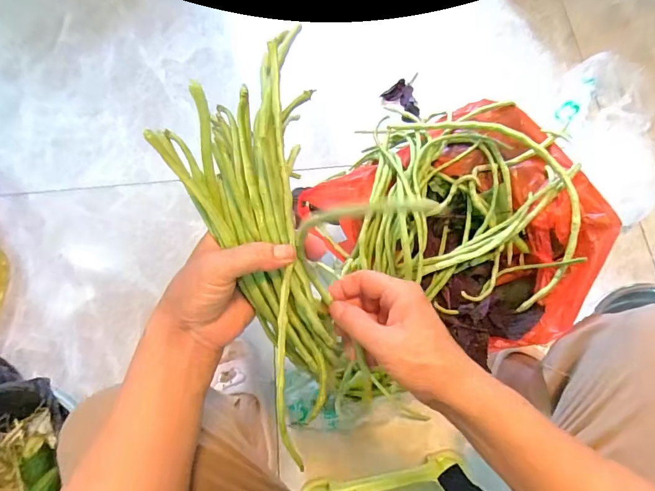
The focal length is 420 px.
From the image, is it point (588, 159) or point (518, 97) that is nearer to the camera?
point (588, 159)

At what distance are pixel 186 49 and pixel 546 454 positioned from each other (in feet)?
3.659

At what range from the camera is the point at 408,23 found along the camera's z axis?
1.179m

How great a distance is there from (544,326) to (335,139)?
0.627 meters

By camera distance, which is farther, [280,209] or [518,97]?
[518,97]

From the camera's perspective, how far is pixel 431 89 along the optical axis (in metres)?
1.019

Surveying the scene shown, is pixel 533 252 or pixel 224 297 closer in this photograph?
pixel 224 297

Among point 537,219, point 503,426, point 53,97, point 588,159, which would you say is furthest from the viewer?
point 53,97

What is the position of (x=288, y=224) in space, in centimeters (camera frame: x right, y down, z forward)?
(-2.8, -1.5, 30.2)

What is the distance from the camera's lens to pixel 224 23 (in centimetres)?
112.0

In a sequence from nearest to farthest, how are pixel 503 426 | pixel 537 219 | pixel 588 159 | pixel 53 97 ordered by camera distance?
pixel 503 426
pixel 537 219
pixel 588 159
pixel 53 97

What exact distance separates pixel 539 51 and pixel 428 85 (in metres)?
0.313

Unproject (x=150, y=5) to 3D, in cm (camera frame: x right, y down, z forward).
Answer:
(-43.9, -59.6, 103.8)

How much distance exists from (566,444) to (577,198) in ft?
1.125

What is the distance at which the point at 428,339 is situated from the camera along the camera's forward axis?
302 millimetres

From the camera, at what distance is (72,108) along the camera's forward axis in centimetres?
100.1

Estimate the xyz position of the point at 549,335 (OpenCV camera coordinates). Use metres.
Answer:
(0.285, 0.115, 0.538)

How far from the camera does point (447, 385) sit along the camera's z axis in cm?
29.2

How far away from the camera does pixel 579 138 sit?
2.923ft

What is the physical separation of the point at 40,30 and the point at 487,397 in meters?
1.260

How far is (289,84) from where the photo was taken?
3.440 feet

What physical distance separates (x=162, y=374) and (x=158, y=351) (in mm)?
16

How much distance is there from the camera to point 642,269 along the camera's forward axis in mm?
837
